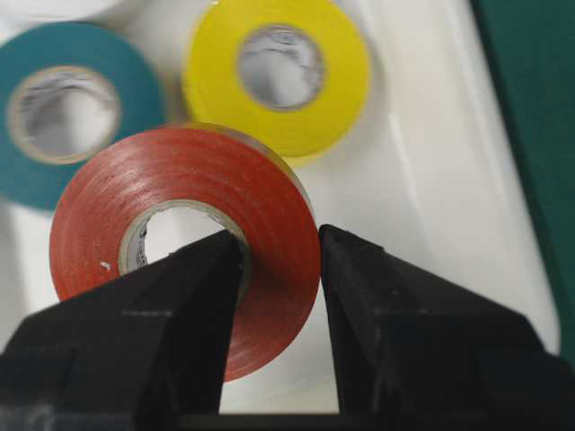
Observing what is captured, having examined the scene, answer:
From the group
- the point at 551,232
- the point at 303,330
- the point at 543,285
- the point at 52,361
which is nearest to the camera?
the point at 52,361

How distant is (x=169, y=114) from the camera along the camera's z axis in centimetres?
23.2

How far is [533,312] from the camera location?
0.207m

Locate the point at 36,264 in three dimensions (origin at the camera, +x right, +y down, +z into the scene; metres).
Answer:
(-0.091, 0.015, 0.215)

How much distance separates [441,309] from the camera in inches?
3.53

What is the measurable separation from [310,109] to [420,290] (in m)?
0.137

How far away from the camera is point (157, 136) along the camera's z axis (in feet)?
0.429

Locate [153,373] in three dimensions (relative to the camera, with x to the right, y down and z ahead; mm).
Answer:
(-18, 21, 81)

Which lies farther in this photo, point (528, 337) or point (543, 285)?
point (543, 285)

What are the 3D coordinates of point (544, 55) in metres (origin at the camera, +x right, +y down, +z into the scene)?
(0.120, -0.077, 0.268)

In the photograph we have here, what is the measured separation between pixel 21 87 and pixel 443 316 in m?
0.178

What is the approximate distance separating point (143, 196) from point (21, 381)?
6.1cm

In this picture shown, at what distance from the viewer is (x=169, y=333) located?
8.7 cm

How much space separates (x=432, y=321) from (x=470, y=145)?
0.487ft

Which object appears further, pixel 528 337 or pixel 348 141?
pixel 348 141

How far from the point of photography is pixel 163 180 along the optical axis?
13.3cm

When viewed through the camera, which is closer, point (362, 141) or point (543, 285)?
point (543, 285)

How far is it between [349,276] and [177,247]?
0.404 feet

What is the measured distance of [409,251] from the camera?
24.2 centimetres

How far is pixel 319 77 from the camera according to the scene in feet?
0.758

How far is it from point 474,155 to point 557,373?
152 mm

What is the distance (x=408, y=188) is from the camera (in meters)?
0.246

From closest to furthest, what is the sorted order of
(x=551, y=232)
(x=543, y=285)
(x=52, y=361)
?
(x=52, y=361) < (x=543, y=285) < (x=551, y=232)
